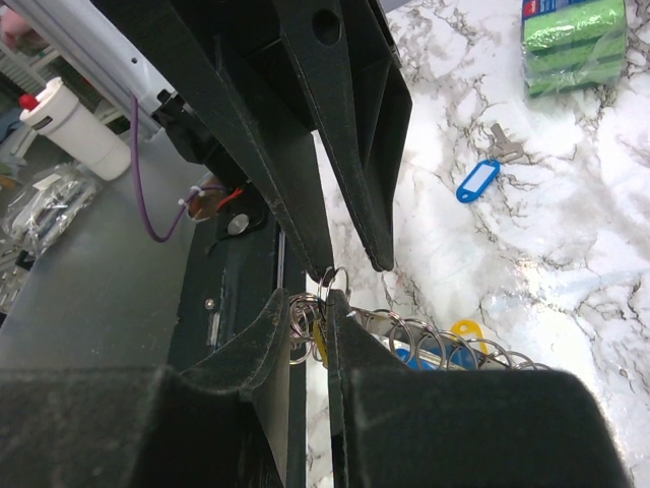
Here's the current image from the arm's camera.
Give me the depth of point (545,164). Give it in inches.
~13.2 in
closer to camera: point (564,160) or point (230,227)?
Point (564,160)
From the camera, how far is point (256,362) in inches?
~3.2 in
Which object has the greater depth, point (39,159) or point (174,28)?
Point (39,159)
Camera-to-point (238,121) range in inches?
~5.2 in
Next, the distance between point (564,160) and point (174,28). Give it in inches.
~12.7 in
